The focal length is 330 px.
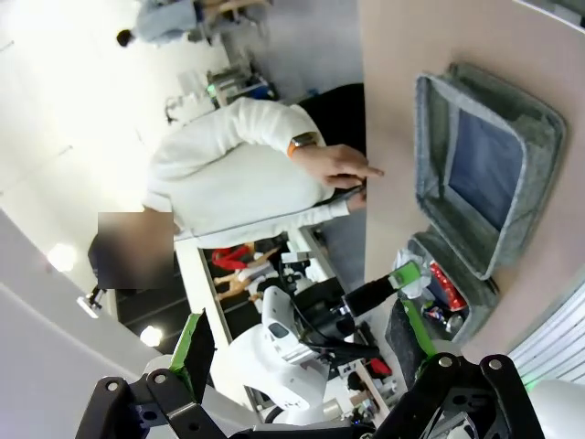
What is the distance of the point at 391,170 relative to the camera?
2.602 feet

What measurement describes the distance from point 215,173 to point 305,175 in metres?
0.263

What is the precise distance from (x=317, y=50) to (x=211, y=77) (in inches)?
81.30

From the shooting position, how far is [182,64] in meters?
3.833

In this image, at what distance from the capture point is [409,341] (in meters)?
0.114

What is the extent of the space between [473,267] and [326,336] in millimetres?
275

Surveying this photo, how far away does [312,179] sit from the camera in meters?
0.999

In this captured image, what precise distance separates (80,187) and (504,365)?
514.0 cm

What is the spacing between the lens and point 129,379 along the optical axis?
224.4 cm

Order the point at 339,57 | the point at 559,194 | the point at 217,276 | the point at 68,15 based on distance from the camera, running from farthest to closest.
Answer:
the point at 217,276 > the point at 68,15 > the point at 339,57 > the point at 559,194

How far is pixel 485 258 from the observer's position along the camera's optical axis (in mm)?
509

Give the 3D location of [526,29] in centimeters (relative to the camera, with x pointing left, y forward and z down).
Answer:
(-28.7, 27.6, -24.0)

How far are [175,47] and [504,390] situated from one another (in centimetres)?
453.9

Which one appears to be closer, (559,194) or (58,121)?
(559,194)

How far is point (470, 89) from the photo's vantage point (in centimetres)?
40.4

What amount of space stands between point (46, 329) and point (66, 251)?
3420mm

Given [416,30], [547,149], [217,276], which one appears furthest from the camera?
[217,276]

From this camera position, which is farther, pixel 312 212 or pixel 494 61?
pixel 312 212

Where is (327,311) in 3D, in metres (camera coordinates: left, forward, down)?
(-0.051, 0.445, 0.114)

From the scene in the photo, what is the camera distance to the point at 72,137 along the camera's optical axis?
3.709 metres

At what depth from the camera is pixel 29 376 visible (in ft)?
4.031

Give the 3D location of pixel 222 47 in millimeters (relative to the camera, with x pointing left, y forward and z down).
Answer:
(894, 3909, -2379)

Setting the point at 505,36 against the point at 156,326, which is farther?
the point at 156,326
